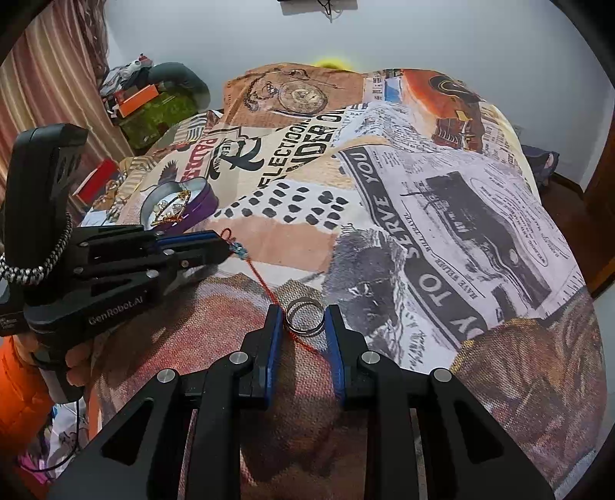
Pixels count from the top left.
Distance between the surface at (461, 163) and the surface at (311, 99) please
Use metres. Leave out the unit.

0.444

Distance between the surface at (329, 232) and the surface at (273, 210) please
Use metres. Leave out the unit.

0.053

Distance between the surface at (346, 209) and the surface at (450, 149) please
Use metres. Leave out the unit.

0.222

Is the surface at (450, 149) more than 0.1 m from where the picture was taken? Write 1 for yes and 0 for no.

1

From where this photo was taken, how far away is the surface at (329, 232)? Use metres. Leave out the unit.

0.166

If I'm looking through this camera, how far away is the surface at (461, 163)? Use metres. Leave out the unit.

0.230

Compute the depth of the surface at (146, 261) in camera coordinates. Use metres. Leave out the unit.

0.117

